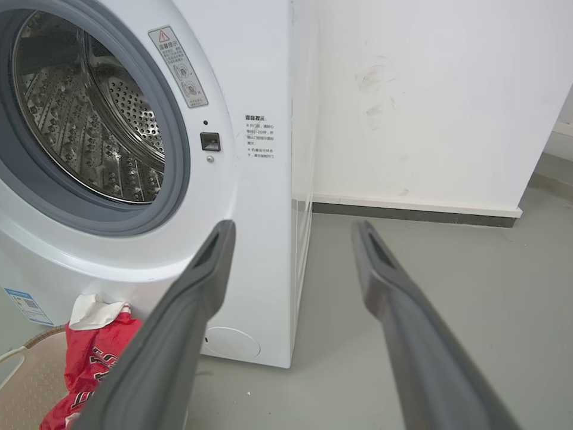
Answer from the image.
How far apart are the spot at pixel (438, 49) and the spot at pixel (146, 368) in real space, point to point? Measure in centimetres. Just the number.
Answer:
93.2
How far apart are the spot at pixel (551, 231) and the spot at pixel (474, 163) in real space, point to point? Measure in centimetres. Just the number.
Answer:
39.3
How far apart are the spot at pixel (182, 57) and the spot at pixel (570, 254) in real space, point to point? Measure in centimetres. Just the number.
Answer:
117.3
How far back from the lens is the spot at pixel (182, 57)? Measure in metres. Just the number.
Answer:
0.304
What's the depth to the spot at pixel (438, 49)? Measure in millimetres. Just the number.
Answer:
749
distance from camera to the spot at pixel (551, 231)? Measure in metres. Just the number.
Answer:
0.968
